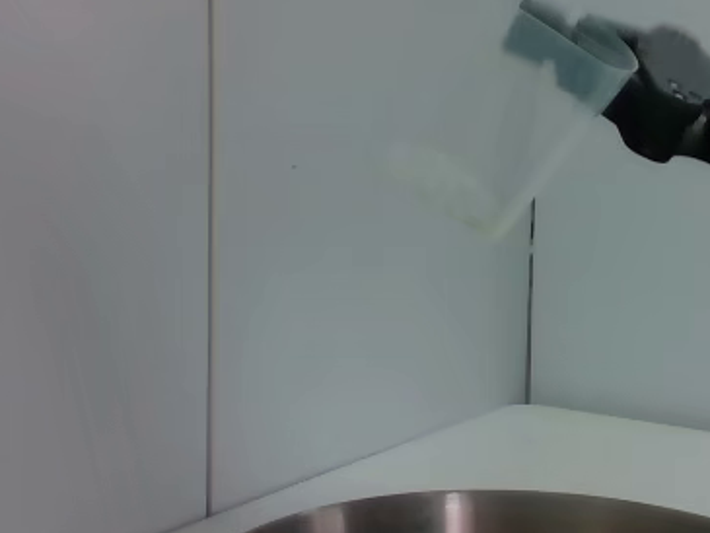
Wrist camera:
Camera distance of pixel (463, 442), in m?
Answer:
0.877 m
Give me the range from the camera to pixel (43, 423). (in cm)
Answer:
60.2 cm
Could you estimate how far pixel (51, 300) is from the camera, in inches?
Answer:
23.6 in
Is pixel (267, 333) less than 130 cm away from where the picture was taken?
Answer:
yes
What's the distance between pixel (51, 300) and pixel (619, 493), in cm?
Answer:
38.1 cm
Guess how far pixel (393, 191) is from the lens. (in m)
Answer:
0.837 m
